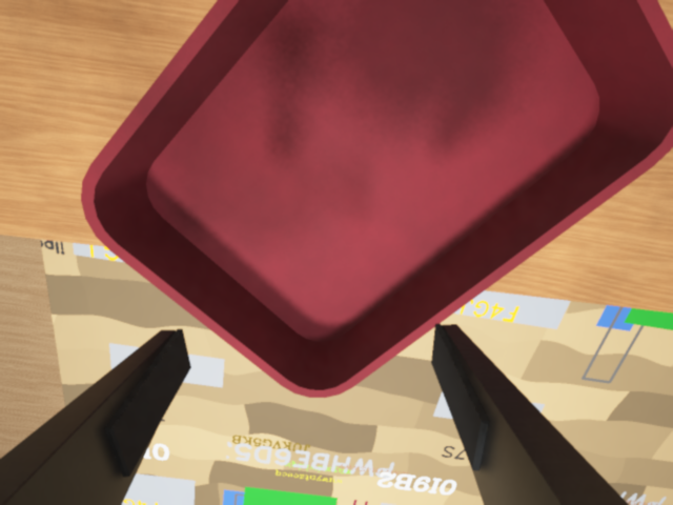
For my depth test, please say which of point (323, 500) and the bin seen at (373, 163) is the farther object. -> point (323, 500)
Which would the camera see as farther away: point (45, 181) or point (614, 17)? -> point (45, 181)
Find the distance between point (284, 337) and the camera. Report lengths in cm. -> 24.8
What's the z-distance of point (257, 319) from the camera in cm? -> 23.7
What's the range from the camera to point (233, 133) in cm? -> 21.2
How far does point (164, 51) lie from the point of view of this shot in cm? -> 19.9
